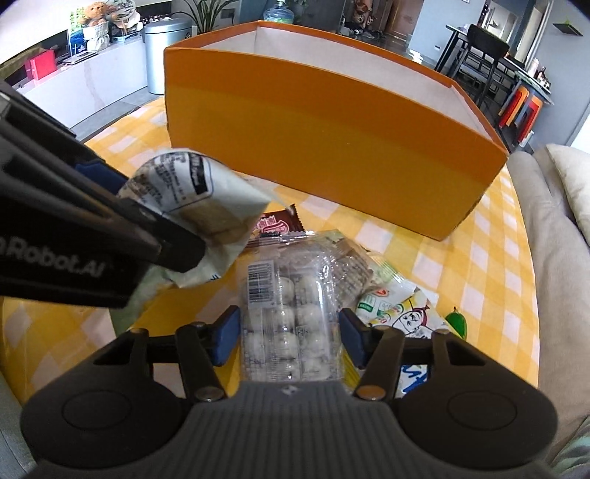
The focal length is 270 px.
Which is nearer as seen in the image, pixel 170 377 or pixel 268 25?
pixel 170 377

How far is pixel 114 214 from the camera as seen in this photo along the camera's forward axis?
0.204 ft

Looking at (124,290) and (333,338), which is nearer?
(124,290)

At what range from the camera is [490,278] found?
0.754 feet

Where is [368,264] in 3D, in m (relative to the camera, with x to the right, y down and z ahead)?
(0.054, 0.011, 0.191)

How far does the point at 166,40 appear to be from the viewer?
93.0 centimetres

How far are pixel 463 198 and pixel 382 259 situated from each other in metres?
0.092

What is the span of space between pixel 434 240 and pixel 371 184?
0.291ft

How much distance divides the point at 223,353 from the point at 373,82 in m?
0.384

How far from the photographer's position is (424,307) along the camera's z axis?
168 mm

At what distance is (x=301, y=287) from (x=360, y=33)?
4.910 metres

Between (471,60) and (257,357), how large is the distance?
331.7 cm

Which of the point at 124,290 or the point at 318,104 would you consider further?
the point at 318,104

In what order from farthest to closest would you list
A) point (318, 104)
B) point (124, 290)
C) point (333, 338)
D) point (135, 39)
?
point (135, 39) → point (318, 104) → point (333, 338) → point (124, 290)

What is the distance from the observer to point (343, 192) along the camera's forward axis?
240 mm

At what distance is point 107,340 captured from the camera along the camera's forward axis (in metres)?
0.145

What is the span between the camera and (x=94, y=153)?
9.6cm

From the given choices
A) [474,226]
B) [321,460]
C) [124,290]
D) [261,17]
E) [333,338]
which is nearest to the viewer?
[321,460]

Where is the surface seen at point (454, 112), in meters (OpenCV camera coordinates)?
(0.207, -0.172, 0.275)

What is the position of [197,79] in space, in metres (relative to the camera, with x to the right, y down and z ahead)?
(-0.077, -0.139, 0.186)

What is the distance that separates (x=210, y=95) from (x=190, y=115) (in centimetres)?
3.2

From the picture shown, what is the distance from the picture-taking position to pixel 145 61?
109.7cm

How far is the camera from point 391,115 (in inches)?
6.77
